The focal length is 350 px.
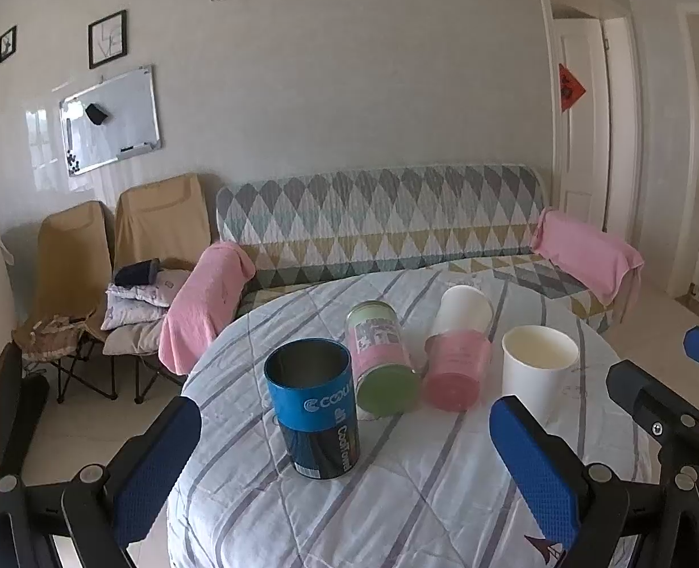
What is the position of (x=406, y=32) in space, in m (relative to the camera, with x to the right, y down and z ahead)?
(0.278, -1.220, 1.359)

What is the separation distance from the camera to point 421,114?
1528 millimetres

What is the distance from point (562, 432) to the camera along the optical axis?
0.883 feet

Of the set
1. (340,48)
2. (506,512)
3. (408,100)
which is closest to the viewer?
(506,512)

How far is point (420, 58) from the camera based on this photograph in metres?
1.420

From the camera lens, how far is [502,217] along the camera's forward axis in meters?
1.541

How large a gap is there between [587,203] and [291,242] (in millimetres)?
2431

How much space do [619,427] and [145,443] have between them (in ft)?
1.273

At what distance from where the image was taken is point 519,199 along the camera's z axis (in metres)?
1.540

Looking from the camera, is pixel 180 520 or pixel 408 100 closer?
pixel 180 520

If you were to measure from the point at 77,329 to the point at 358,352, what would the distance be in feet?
4.852

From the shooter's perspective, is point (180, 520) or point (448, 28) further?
point (448, 28)

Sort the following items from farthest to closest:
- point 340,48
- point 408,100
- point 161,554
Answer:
1. point 408,100
2. point 340,48
3. point 161,554

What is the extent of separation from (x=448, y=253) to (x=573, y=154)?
5.919ft

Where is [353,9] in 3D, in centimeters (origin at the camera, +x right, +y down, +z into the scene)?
(2.5, -130.2, 128.3)

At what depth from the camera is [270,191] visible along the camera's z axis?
4.802 ft

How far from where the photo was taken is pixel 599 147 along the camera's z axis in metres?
2.070

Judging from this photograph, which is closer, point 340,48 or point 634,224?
point 340,48

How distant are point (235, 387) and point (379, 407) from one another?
0.171 metres

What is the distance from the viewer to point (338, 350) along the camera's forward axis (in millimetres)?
267

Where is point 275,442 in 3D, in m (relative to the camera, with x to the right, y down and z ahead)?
(-0.071, 0.151, 0.304)

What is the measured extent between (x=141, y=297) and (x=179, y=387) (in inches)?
18.80

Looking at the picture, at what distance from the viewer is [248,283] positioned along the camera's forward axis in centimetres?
142.8
